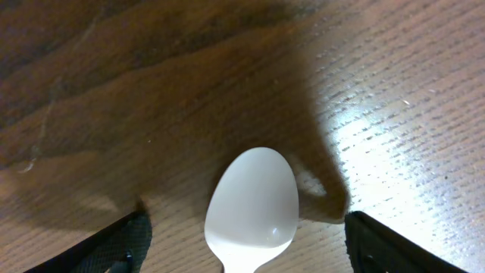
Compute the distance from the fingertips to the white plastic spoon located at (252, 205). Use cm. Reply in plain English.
The fingertips are 1.2 centimetres from the white plastic spoon located at (252, 205).

